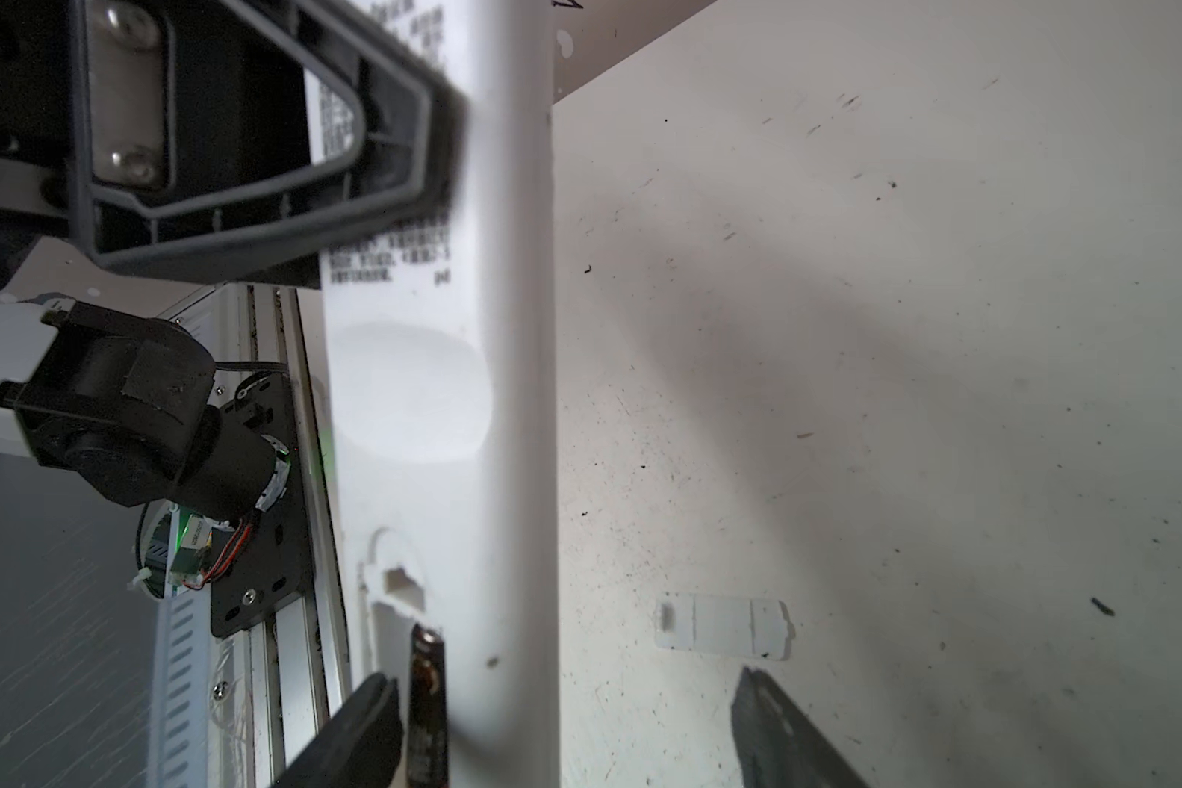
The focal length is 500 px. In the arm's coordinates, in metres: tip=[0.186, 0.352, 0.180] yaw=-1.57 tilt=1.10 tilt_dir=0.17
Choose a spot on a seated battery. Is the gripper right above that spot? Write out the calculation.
Seated battery: pixel (426, 743)
Going straight down, the gripper lands at: (562, 695)
Gap right in the image ≈ -0.023 m
Gap up in the image ≈ -0.007 m
Image right, in the arm's axes = (cos(yaw), sin(yaw)) = (cos(-1.57), sin(-1.57)) = (0.001, -1.000)
Image up, in the arm's axes = (-sin(yaw), cos(yaw)) = (1.000, 0.001)
Move = gap right * image right + gap up * image up = -0.023 * (0.001, -1.000) + (-0.007) * (1.000, 0.001) = (-0.007, 0.023) m
Target = tip + move = (0.186, 0.352) + (-0.007, 0.023) = (0.179, 0.375) m
Distance to move = sqrt((-0.007)^2 + 0.023^2) = 0.024 m
Lined up (within 0.02 m)? 0.024 >= 0.02, so no
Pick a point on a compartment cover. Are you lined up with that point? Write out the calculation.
Compartment cover: pixel (721, 627)
Going straight down, the gripper lands at: (562, 695)
Gap right in the image ≈ 0.028 m
Gap up in the image ≈ 0.044 m
Image right, in the arm's axes = (cos(yaw), sin(yaw)) = (cos(-1.57), sin(-1.57)) = (0.001, -1.000)
Image up, in the arm's axes = (-sin(yaw), cos(yaw)) = (1.000, 0.001)
Move = gap right * image right + gap up * image up = 0.028 * (0.001, -1.000) + 0.044 * (1.000, 0.001) = (0.044, -0.028) m
Target = tip + move = (0.186, 0.352) + (0.044, -0.028) = (0.230, 0.324) m
Distance to move = sqrt(0.044^2 + (-0.028)^2) = 0.052 m
Lined up (within 0.02 m)? 0.052 >= 0.02, so no
